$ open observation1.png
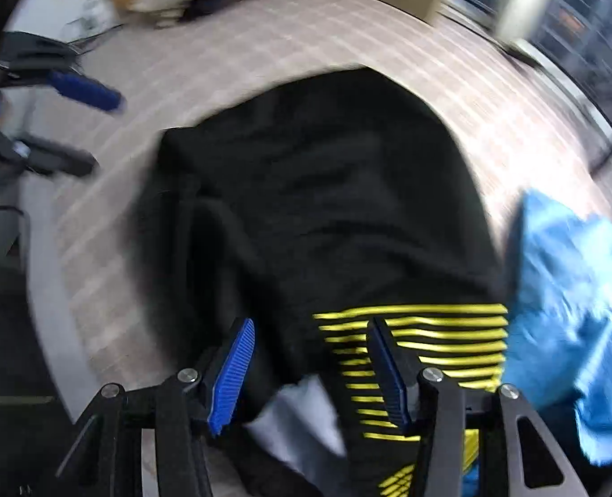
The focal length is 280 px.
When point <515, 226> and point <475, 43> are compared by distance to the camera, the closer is point <515, 226>.
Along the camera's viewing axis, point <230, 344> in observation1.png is 95 mm out.
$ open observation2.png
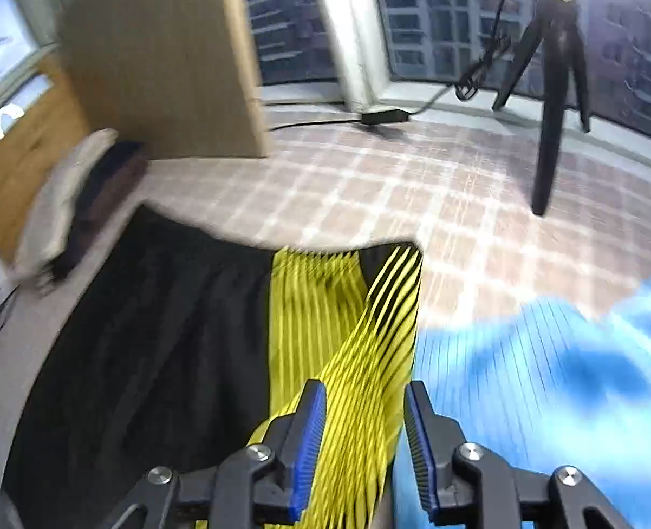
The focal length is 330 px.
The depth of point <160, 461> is 210 mm.
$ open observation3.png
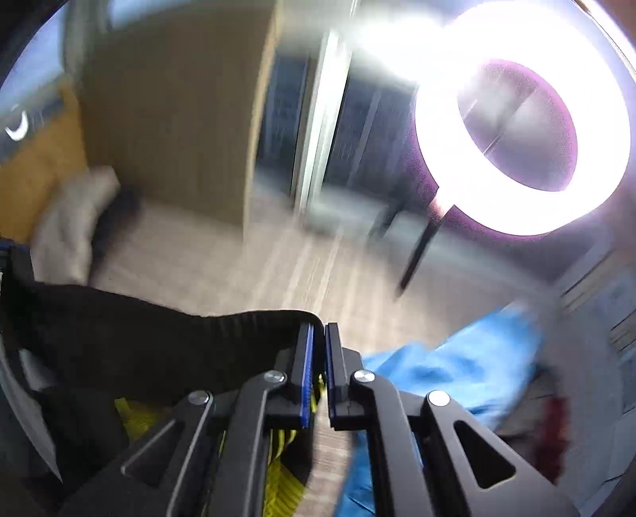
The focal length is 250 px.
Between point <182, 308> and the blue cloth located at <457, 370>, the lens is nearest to the blue cloth located at <457, 370>.
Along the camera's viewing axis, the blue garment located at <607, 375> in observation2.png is 106 mm out.
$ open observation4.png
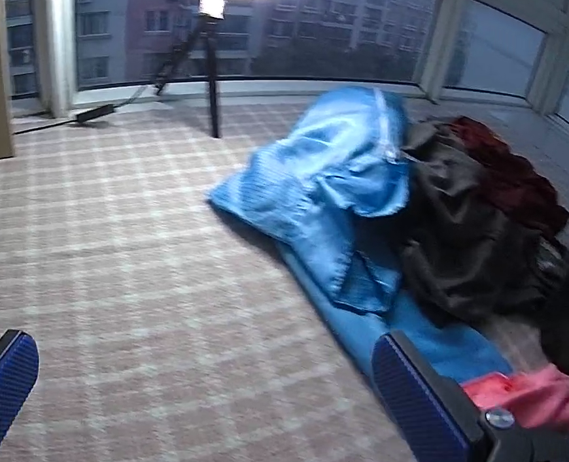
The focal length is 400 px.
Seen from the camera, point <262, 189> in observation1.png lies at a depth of 185 mm.
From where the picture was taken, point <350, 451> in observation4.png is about 283 mm away.
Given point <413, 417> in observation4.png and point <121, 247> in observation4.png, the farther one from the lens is point <121, 247> in observation4.png.
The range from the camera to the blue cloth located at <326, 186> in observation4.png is 432 mm.
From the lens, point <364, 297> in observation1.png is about 158 mm away.
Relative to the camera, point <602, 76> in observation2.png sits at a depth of 225 mm.
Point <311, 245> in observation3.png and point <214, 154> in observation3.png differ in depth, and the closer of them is point <214, 154> in observation3.png.
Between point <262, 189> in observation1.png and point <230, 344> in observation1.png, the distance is 118 mm.
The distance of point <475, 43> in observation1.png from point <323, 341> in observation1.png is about 467 mm.
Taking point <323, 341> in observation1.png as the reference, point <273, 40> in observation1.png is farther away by 132 mm.
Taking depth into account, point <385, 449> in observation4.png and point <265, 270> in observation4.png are 213 mm apart.
